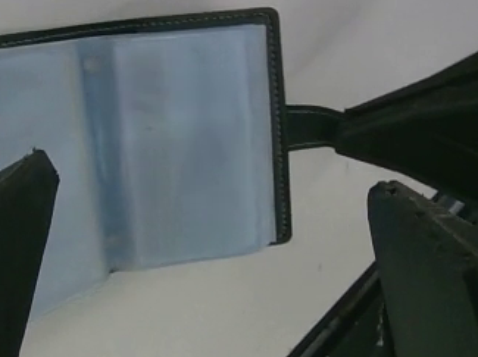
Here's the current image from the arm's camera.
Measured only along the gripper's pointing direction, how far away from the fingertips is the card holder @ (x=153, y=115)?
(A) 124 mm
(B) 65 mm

(B) 65 mm

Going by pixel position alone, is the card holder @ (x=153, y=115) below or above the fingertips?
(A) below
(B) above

(B) above

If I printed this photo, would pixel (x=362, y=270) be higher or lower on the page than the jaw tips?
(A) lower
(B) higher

(A) lower

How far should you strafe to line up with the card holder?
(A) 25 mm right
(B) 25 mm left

(B) 25 mm left

